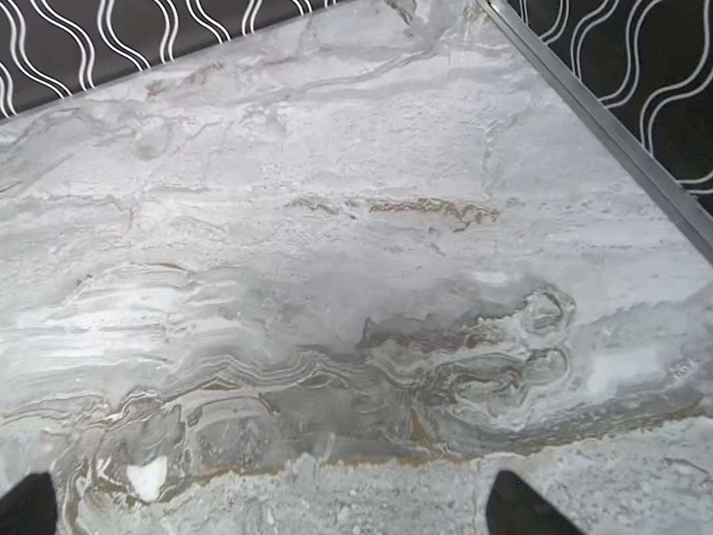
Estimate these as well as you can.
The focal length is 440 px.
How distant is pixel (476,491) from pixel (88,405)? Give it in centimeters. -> 19.7cm
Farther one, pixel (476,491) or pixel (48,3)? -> Pixel (48,3)
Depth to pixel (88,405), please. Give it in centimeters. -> 22.1cm
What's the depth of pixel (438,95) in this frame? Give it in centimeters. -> 32.0cm
